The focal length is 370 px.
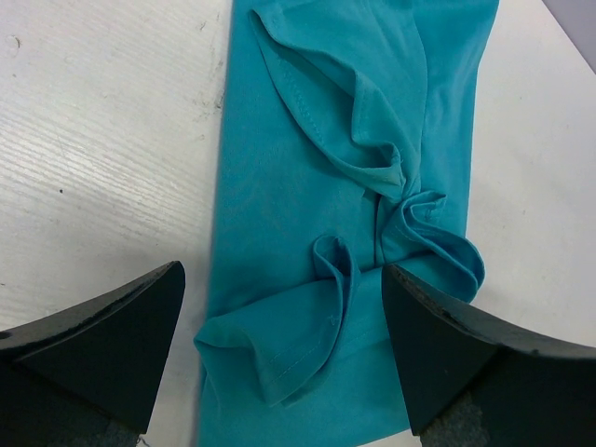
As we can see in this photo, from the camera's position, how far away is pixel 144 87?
194 millimetres

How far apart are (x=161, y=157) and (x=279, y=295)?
0.101m

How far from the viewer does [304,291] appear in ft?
0.704

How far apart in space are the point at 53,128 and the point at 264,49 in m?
0.123

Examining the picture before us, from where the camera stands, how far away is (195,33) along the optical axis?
8.11 inches

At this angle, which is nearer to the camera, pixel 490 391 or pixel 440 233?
pixel 490 391

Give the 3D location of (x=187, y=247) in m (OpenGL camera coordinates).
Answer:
(-0.062, -0.011, -0.209)

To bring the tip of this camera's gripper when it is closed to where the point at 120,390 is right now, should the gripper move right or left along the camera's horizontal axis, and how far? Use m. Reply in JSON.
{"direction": "left", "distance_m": 0.042}

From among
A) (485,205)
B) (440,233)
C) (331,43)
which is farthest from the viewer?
(485,205)

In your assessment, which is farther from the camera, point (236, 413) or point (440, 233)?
point (440, 233)

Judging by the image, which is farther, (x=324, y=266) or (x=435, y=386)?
(x=324, y=266)

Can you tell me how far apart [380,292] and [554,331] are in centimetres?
31.3

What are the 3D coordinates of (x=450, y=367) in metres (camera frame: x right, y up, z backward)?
(0.035, -0.032, -0.084)

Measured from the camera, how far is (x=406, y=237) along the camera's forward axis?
0.849ft

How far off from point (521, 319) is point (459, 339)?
378 millimetres

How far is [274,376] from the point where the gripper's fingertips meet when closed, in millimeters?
67

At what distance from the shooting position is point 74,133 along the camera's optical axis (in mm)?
179

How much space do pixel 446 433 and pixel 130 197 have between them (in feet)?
0.575

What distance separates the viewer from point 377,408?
25.6 centimetres

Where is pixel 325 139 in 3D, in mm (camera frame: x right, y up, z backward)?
(19, 56, -233)

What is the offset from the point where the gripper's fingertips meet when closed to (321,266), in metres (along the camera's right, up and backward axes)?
(0.021, -0.007, -0.074)

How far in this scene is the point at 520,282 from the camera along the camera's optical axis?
0.383 meters

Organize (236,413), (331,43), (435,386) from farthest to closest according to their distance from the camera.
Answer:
1. (331,43)
2. (236,413)
3. (435,386)

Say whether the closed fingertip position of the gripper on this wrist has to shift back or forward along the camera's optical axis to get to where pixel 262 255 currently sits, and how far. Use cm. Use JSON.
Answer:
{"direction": "forward", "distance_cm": 7.1}

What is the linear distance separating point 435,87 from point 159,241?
0.229m

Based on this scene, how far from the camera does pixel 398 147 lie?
24.3 centimetres

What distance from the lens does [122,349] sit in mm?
97
